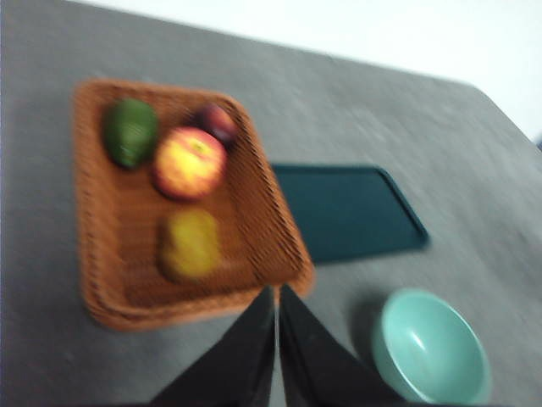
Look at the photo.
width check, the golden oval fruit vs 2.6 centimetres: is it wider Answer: Yes
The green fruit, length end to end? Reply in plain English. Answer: Along its longest axis, the green fruit measures 7.5 centimetres.
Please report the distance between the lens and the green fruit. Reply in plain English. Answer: Along the camera's viewing axis, the green fruit is 39.2 centimetres out.
